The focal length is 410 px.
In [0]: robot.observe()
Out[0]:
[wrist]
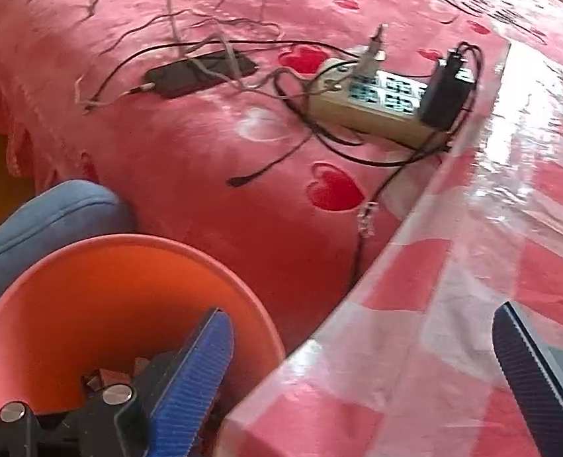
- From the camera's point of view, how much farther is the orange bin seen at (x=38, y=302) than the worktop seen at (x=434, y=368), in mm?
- About 84 mm.
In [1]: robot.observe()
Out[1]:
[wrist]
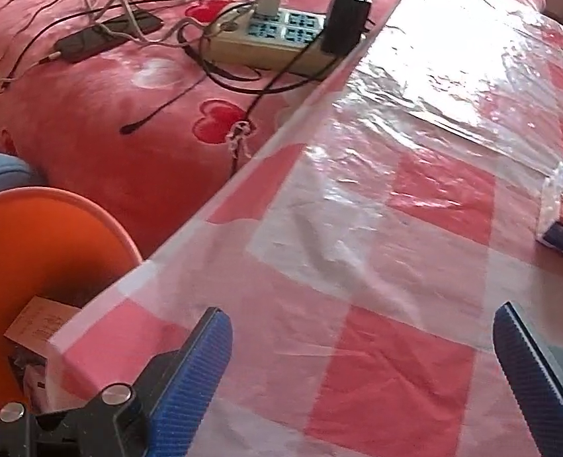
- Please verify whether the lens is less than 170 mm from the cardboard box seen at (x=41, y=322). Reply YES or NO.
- NO
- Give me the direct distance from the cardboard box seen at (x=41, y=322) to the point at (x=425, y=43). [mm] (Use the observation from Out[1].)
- approx 400 mm
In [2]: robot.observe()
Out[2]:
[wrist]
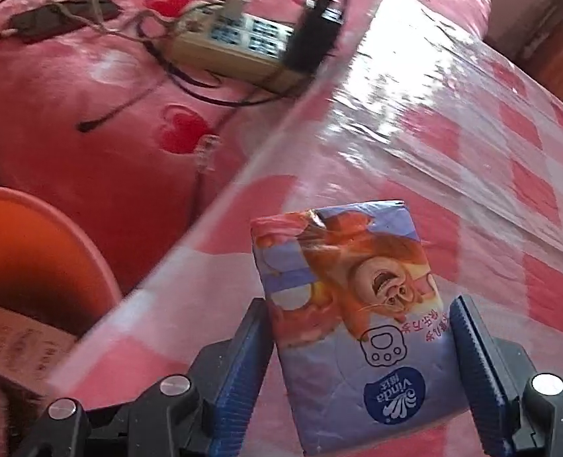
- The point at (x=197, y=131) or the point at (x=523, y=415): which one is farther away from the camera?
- The point at (x=197, y=131) is the more distant one.
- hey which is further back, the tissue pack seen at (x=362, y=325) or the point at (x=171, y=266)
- The point at (x=171, y=266), by depth.
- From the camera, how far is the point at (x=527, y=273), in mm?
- Roughly 232 mm from the viewpoint.
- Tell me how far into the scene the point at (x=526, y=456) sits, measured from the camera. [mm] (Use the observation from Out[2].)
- 58 mm from the camera.
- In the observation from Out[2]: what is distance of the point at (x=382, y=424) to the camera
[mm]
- 94 mm, roughly.
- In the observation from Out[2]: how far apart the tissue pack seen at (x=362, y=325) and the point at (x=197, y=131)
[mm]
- Somewhere around 260 mm.
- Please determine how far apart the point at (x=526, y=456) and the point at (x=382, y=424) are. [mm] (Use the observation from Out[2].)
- Roughly 42 mm in a straight line.
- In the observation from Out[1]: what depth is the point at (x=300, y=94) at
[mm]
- That's 374 mm.
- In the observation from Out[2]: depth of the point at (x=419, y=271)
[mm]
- About 115 mm.
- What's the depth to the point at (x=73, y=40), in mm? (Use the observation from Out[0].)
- About 498 mm from the camera.
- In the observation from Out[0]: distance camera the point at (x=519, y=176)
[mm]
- That's 265 mm.
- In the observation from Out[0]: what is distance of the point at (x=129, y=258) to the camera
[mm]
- The depth is 282 mm.
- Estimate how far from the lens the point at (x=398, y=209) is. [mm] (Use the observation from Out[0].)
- I'd say 347 mm.
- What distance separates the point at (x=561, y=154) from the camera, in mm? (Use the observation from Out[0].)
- Its depth is about 294 mm.
